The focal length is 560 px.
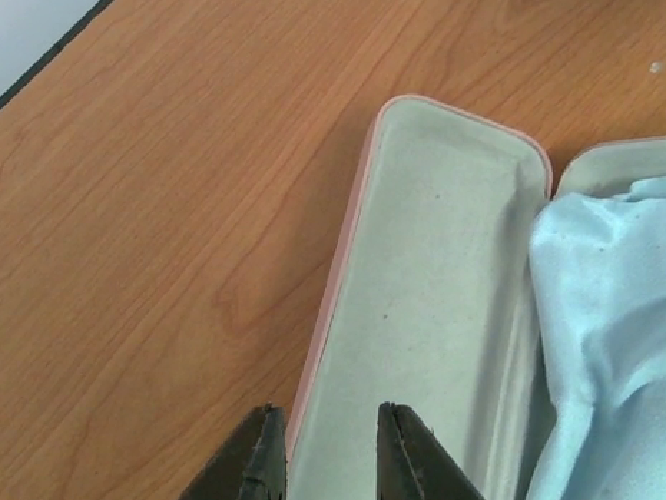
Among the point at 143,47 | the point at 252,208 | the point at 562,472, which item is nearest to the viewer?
the point at 562,472

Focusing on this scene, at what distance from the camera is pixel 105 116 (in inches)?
11.43

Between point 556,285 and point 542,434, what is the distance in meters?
0.05

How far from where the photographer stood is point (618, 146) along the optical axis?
0.635 ft

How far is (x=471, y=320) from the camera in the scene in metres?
0.20

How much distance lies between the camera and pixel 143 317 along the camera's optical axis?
24.5 cm

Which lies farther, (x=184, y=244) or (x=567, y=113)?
(x=184, y=244)

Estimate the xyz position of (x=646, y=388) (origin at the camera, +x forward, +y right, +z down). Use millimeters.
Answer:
(164, 91, 40)

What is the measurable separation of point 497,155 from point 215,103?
0.14 metres

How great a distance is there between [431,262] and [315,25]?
14.3cm

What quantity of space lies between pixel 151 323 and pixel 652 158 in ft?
0.67

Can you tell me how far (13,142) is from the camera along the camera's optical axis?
0.991 feet

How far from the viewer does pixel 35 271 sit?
0.27 meters

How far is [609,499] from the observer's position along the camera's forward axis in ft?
0.51

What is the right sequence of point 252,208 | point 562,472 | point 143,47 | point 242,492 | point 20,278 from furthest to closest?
1. point 143,47
2. point 20,278
3. point 252,208
4. point 562,472
5. point 242,492

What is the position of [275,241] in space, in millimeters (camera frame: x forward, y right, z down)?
(240, -25, -4)

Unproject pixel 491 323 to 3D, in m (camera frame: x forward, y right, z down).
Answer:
(0.198, 0.056, 0.026)

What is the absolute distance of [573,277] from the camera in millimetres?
187

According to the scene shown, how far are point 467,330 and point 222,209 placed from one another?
12.0cm

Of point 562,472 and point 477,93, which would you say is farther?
point 477,93

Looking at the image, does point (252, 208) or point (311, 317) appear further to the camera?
point (252, 208)

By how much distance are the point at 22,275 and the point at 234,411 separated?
0.13 meters

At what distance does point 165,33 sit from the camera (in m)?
0.30
